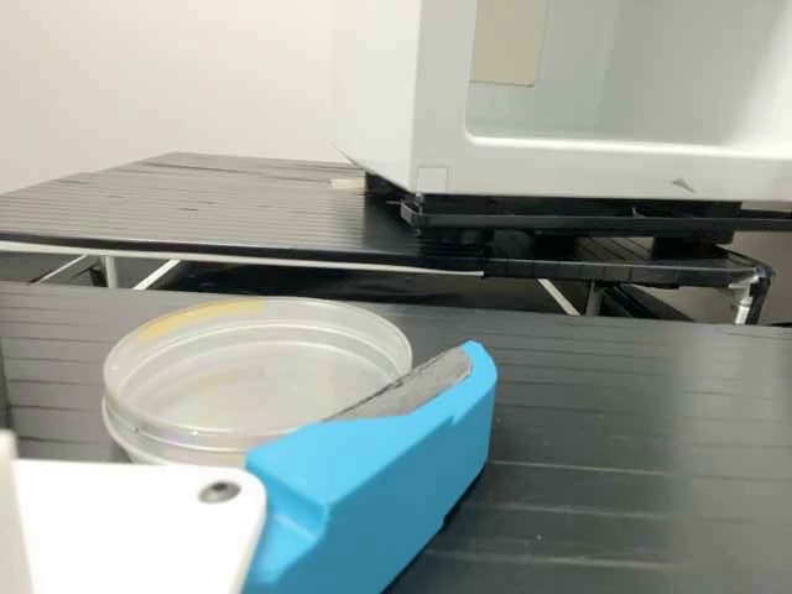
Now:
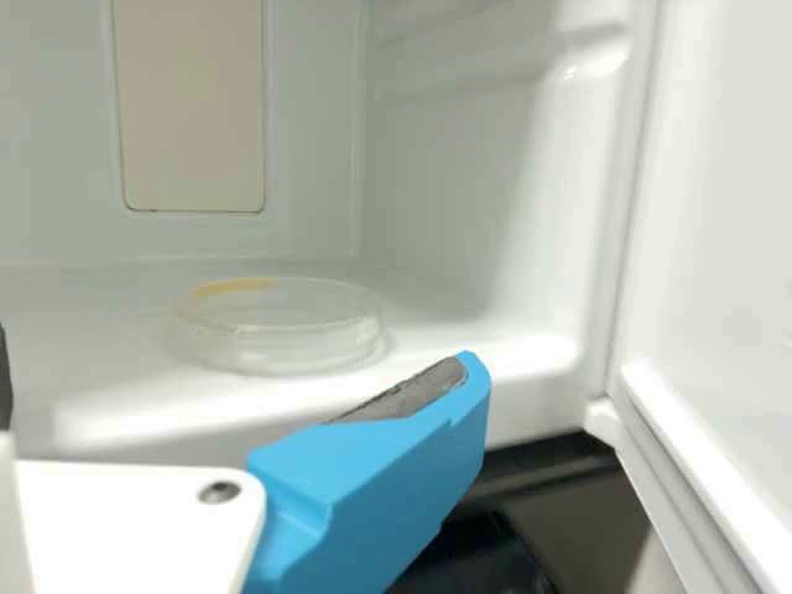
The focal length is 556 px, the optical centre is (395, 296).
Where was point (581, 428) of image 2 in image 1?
out of view
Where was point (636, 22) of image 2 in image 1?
out of view
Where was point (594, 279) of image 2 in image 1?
out of view
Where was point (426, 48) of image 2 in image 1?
out of view
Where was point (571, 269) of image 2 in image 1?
out of view
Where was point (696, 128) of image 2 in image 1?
out of view
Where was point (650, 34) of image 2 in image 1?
out of view
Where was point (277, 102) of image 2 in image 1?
out of view
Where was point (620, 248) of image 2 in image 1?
out of view
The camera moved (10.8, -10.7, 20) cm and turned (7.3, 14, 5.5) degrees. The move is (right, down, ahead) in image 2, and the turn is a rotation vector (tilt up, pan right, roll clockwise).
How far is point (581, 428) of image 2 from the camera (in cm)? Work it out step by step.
Match in image 1: out of view, so can't triangulate
Depth ≈ 26.8 cm
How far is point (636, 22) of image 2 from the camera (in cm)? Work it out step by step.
Match in image 1: out of view, so can't triangulate
Depth ≈ 23.3 cm
